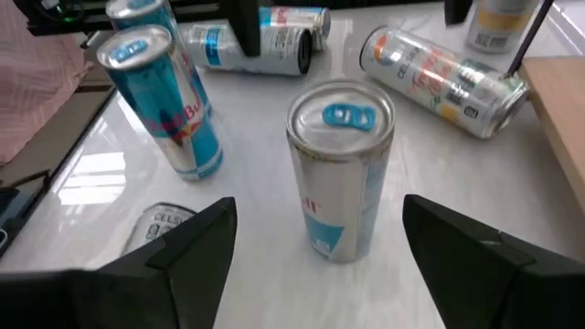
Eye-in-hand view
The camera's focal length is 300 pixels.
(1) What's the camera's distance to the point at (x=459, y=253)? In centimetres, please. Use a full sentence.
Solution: In camera coordinates, the point at (x=459, y=253) has a depth of 7.6 centimetres.
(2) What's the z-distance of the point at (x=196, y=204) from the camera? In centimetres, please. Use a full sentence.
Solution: The distance between the lens and the point at (x=196, y=204) is 28.2 centimetres.
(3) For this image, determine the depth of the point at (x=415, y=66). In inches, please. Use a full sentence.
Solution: Seen from the camera, the point at (x=415, y=66) lies at a depth of 11.3 inches.
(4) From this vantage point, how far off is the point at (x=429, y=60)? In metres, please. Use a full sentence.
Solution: In this image, the depth of the point at (x=429, y=60) is roughly 0.281 metres.
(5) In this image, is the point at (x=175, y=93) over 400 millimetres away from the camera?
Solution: nope
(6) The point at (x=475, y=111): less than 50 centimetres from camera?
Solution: yep
